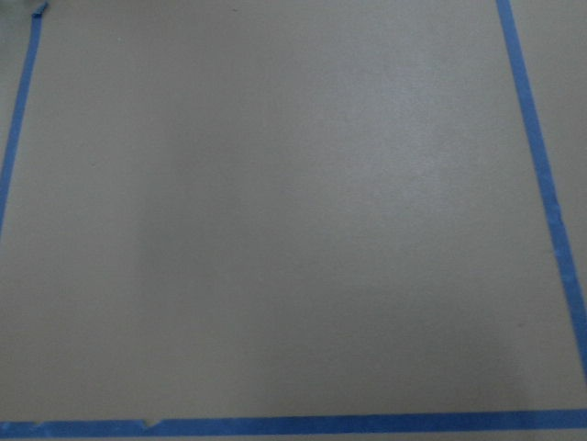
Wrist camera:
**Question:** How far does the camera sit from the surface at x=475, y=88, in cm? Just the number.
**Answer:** 31.0

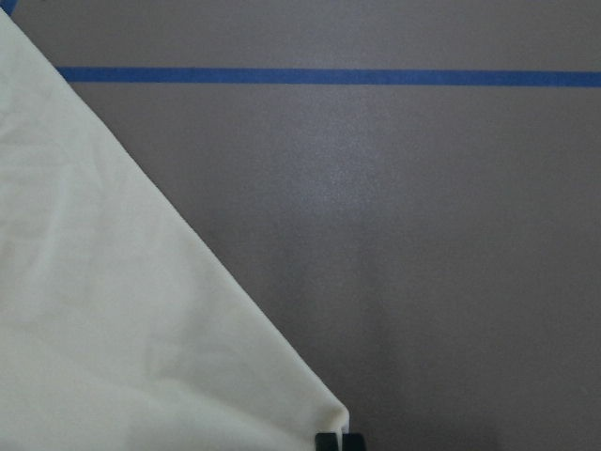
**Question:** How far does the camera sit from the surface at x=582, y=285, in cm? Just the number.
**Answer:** 18.1

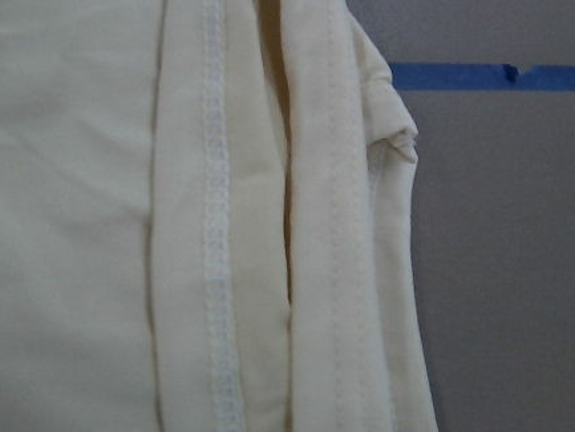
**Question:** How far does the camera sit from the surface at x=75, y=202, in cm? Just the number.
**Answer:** 16.4

